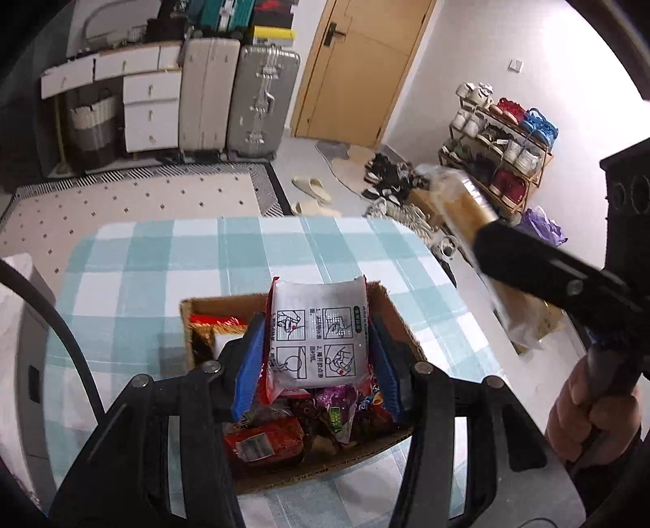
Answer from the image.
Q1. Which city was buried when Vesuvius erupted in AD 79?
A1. Pompeii was buried when Vesuvius erupted in AD 79.

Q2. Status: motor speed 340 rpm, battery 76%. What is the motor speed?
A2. The motor speed is 340 rpm.

Q3. Which has the larger depth value, the teal-and-white checked cloth at (163, 260) or the dotted rug at (122, 199)?
A3. dotted rug

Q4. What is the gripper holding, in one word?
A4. Packet

Q5. I need to know which of the shoe rack at (504, 134) and the door at (358, 69) is farther from the camera.
A5. door

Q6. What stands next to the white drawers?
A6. Two large suitcases

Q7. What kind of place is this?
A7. It looks like a room in a home, with a wooden door and a tiled floor.

Q8. Which would the camera see as farther away: the surface at (149, 102) or the white-and-red snack packet at (319, 339)?
A8. surface at (149, 102)

